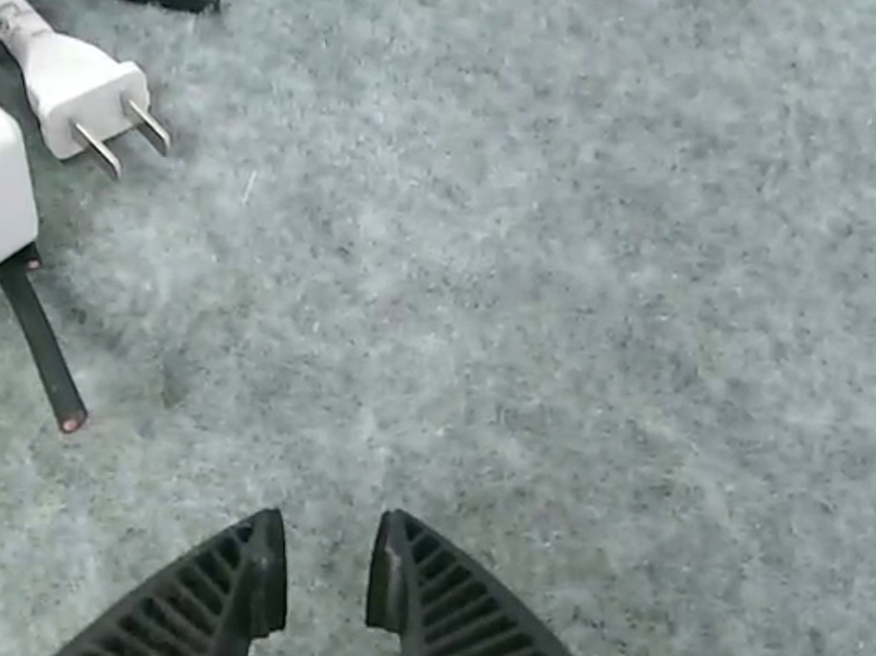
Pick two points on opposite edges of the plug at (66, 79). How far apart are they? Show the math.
Actual size ≈ 2.0 cm
Endpoints: (29, 97), (115, 57)
Apparent size = √((115 − 29)² + (97 − 57)²) = 95 px
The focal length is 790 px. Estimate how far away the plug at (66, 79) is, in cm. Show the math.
Distance = focal length × actual size / apparent size = 790 × 2.0 / 95 = 16.6 cm
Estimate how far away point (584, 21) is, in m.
0.200
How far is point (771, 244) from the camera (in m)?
0.191
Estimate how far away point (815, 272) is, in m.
0.190
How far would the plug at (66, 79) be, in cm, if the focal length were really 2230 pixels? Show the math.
Distance = focal length × actual size / apparent size = 2230 × 2.0 / 95 = 46.9 cm
